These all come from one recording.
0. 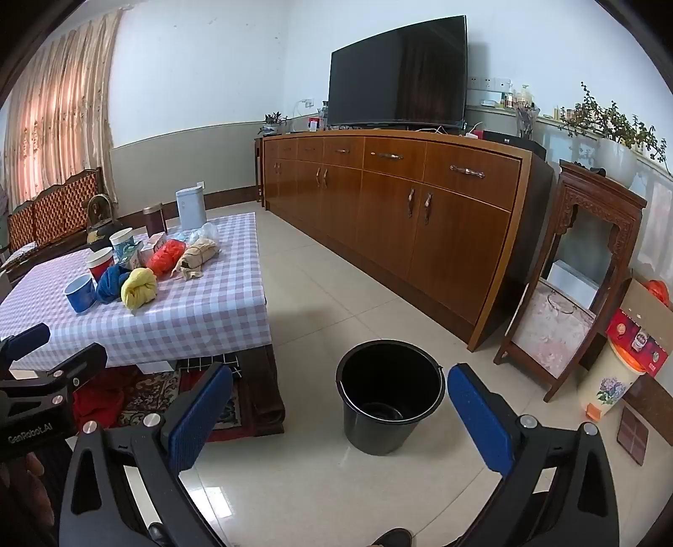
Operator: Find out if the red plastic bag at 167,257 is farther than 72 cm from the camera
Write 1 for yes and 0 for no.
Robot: 0
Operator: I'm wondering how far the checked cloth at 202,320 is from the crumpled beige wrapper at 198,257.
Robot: 16.0 cm or so.
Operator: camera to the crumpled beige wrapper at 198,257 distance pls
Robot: Approximately 46.6 cm.
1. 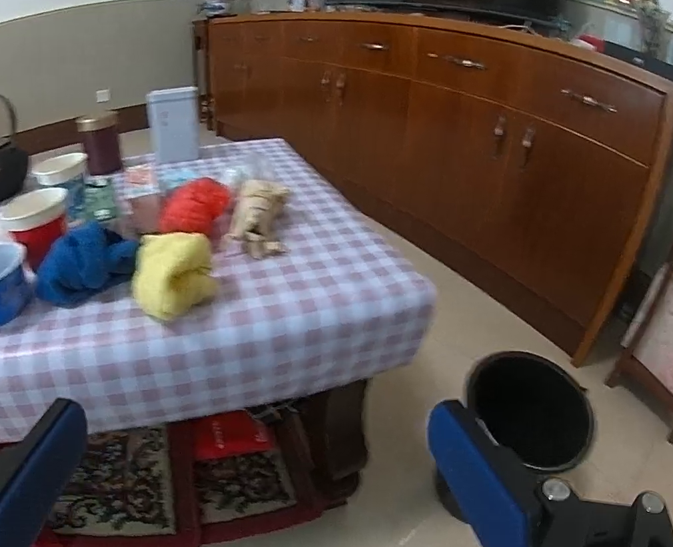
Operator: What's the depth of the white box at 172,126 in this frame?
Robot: 60.6 cm from the camera.
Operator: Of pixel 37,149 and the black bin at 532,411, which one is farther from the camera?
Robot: Pixel 37,149 is farther.
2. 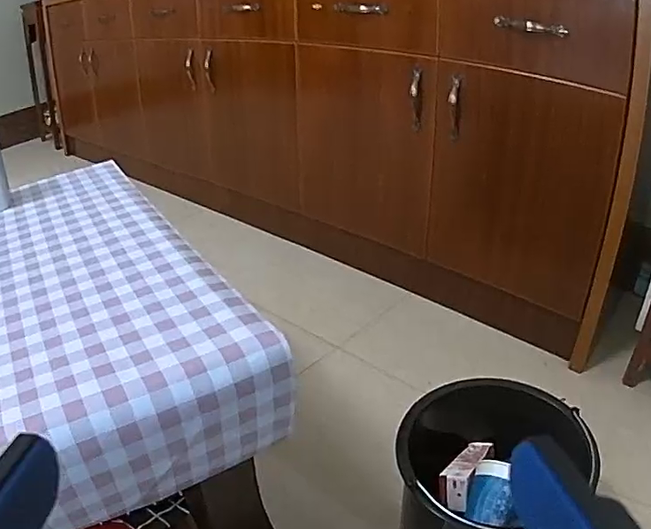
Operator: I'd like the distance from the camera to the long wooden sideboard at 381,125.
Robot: Roughly 114.5 cm from the viewpoint.
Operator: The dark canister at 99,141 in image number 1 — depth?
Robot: It's about 55.5 cm away.
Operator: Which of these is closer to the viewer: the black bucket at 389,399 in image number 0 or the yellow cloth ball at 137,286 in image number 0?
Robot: Should be the yellow cloth ball.
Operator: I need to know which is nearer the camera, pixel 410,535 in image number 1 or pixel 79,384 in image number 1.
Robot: Pixel 79,384 in image number 1 sits closer.
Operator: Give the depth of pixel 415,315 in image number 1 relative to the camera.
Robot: Roughly 38.6 cm from the viewpoint.
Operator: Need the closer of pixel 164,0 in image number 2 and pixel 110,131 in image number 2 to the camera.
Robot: It's pixel 164,0 in image number 2.
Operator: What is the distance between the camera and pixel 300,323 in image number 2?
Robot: It's about 118.1 cm away.
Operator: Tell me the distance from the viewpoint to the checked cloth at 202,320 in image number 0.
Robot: 37.4 cm or so.
